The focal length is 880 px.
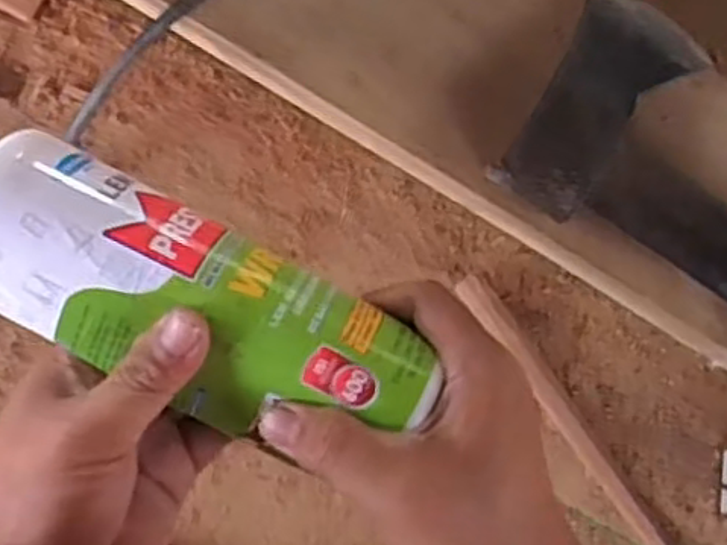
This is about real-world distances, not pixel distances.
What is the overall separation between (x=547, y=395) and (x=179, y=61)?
29.1 centimetres

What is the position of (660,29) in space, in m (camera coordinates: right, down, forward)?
(0.149, -0.122, 0.432)

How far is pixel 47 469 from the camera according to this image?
1.033ft

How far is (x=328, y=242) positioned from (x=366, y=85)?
4.33 inches

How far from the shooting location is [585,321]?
0.522 meters

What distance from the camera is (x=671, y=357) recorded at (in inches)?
20.53

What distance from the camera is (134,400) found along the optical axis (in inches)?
12.56

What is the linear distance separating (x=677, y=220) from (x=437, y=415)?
0.586ft

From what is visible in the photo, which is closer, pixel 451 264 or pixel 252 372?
pixel 252 372

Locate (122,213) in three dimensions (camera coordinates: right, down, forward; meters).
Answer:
(-0.084, -0.021, 0.323)

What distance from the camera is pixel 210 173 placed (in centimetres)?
53.2

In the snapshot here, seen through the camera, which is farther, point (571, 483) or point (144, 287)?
point (571, 483)

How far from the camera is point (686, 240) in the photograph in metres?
0.422

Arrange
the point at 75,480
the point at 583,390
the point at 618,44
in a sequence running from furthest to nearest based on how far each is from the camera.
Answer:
the point at 583,390 → the point at 618,44 → the point at 75,480

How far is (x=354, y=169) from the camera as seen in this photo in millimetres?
529

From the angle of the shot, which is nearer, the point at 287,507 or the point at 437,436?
the point at 437,436

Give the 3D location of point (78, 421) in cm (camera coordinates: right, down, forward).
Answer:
(-9.7, 5.2, 31.8)

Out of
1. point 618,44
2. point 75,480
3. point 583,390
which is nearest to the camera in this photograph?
point 75,480

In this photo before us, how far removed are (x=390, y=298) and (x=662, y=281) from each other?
168mm

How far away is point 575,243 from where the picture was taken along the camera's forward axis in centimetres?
44.2

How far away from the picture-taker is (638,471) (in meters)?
0.519

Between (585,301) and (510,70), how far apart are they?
0.510ft

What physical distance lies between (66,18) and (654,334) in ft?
1.281
